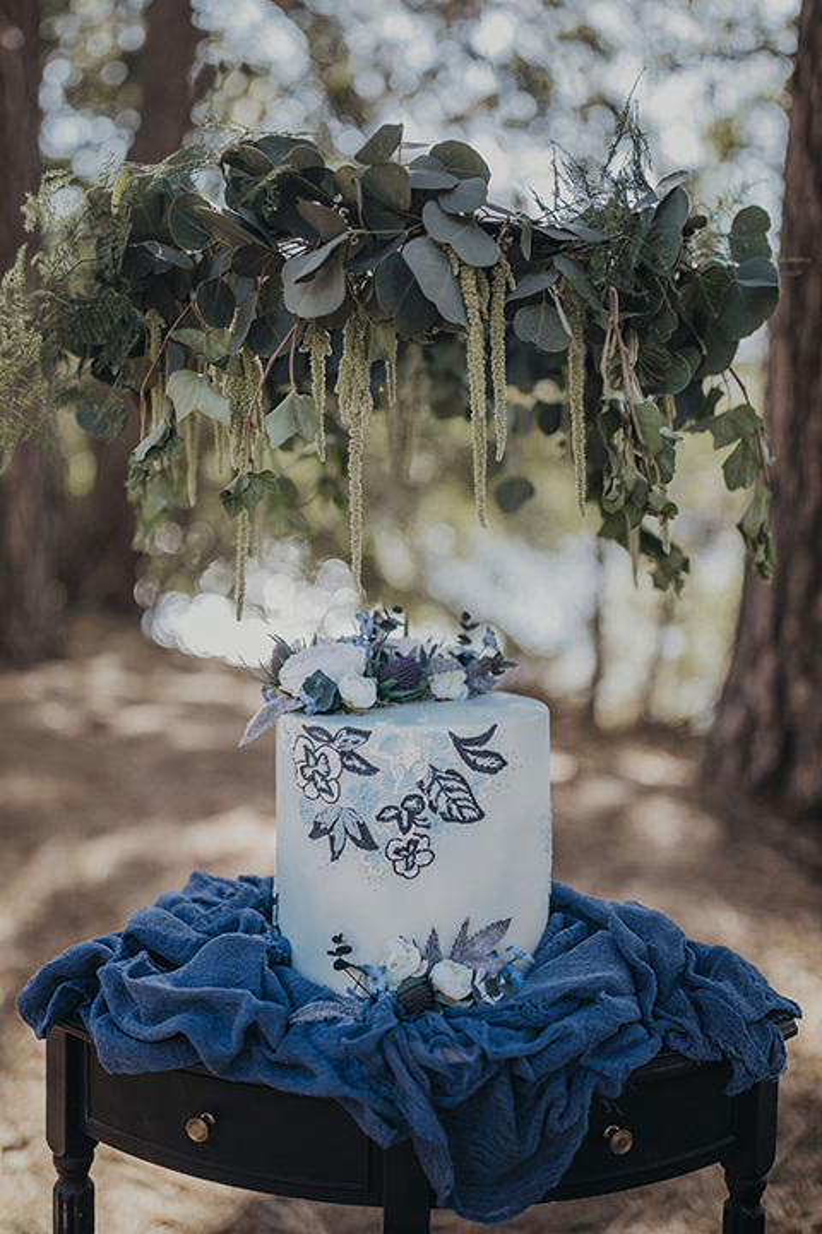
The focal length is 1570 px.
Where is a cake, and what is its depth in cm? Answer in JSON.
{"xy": [408, 813], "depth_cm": 113.6}
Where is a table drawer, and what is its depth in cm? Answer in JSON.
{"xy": [232, 1130], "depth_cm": 109.7}
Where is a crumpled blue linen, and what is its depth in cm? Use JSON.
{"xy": [422, 1065], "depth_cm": 105.8}
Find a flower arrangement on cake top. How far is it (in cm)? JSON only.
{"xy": [374, 670], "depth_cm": 123.3}
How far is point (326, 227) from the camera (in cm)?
106.9
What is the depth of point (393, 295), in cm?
108.4
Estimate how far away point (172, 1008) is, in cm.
110.7
